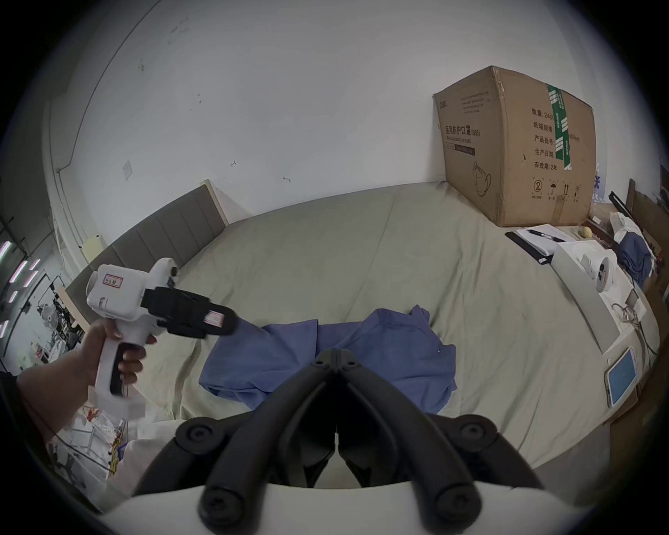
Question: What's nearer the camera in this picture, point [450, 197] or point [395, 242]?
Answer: Point [395, 242] is closest.

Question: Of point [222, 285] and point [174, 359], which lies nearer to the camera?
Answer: That's point [174, 359].

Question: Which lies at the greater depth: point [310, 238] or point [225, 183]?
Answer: That's point [225, 183].

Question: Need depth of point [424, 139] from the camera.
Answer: That's 846 millimeters.

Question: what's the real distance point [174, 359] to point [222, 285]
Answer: ~296 millimeters

